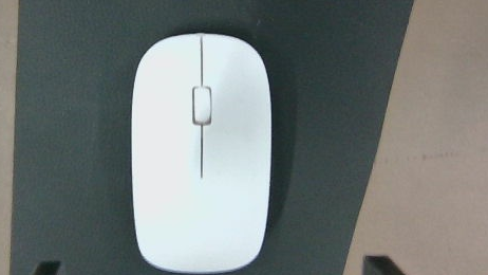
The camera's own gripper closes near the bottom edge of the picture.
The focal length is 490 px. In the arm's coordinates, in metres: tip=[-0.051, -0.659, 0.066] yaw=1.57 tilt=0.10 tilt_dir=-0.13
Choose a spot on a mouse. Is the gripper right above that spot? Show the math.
Mouse: pixel (201, 92)
Spot straight below the gripper: (204, 206)
Offset right in the picture ~ -0.001 m
Offset up in the picture ~ 0.049 m
Picture right, in the arm's axes = (cos(yaw), sin(yaw)) = (cos(1.57), sin(1.57)) = (0.001, 1.000)
Picture up, in the arm's axes = (-sin(yaw), cos(yaw)) = (-1.000, 0.001)
Move = offset right * picture right + offset up * picture up = -0.001 * (0.001, 1.000) + 0.049 * (-1.000, 0.001) = (-0.049, -0.001) m
New position = tip + move = (-0.051, -0.659) + (-0.049, -0.001) = (-0.100, -0.660) m
Distance to move = sqrt((-0.049)**2 + (-0.001)**2) = 0.049 m
Lined up (within 0.02 m)? 0.049 >= 0.02, so no
